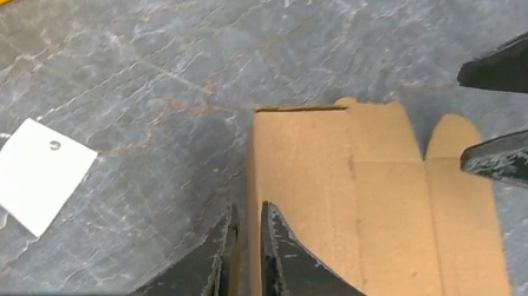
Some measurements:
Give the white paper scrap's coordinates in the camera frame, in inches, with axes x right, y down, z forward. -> (-5.4, 0.3, 11.6)
